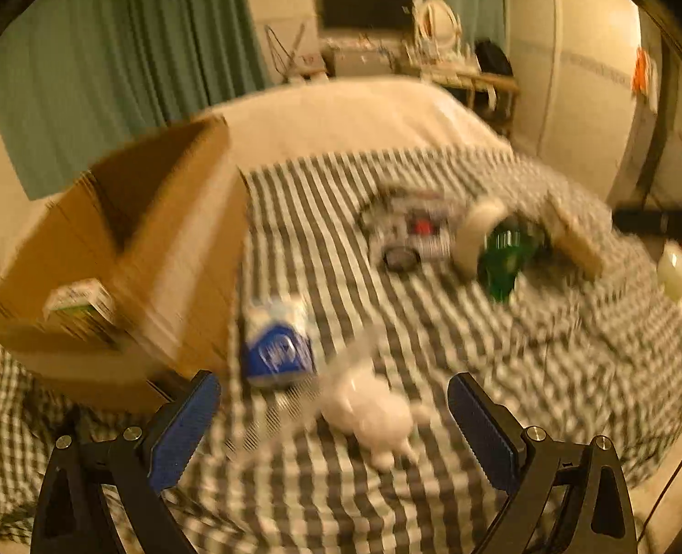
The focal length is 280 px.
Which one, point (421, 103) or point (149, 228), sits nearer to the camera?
point (149, 228)

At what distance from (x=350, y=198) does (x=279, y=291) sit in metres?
0.171

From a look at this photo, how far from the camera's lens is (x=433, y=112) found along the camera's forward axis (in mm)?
521

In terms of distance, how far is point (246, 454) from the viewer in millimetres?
162

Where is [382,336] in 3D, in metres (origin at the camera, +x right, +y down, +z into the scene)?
(0.034, 0.050, 0.231)

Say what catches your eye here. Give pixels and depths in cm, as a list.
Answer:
- box (115, 255): 30.8 cm

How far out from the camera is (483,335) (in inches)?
8.57

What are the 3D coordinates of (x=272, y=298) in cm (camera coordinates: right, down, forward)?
(-6.3, 2.0, 25.4)

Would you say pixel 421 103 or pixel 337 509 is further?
pixel 421 103

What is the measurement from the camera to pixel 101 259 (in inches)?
10.94

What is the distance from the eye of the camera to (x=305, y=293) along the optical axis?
0.852 ft

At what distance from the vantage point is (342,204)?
354mm

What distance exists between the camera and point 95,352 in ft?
0.305

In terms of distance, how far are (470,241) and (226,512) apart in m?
0.281

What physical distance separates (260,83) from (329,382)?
7.472 feet

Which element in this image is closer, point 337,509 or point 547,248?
point 337,509

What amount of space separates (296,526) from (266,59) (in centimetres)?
241.7

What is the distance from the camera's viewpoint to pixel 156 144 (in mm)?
255
